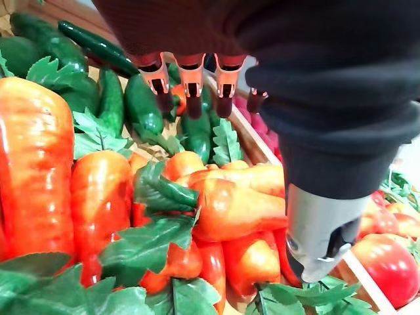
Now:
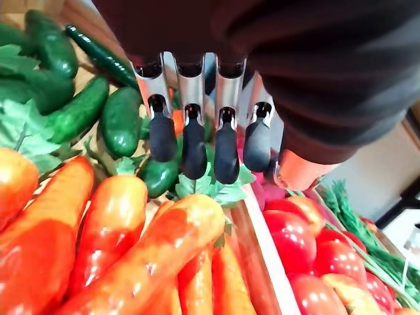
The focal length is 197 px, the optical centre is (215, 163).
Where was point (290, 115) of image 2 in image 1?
on the gripper
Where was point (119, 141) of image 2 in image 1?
[150, 123]
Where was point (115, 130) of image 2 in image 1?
[143, 115]
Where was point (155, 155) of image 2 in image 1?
moved
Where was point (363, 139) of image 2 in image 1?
on the gripper
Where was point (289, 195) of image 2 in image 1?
hidden
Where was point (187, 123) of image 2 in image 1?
moved
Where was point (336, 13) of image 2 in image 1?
on the gripper
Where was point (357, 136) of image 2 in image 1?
on the gripper
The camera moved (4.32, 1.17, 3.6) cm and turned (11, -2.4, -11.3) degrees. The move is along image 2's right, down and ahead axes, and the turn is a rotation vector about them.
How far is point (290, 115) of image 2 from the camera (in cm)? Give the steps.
In image 1: it moves with the camera, so can't triangulate
Depth by eye ~ 7.5 cm
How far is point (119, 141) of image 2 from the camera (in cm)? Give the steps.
In image 1: (150, 123)
Lens distortion: small
Without the rotation = (150, 123) rotated by (-11, 2.4, 11.3) degrees = (166, 151)
Parallax in x = 166 - 119 = 47 px
Pixels from centre = 166 - 215 = -49 px
Depth = (focal length * move right - pixels from centre * move ahead) / parallax = (197 * 4.32 - (-49) * 3.6) / 47 = (851.04 - (-176.4)) / 47 = 1027.44 / 47 = 21.9 cm
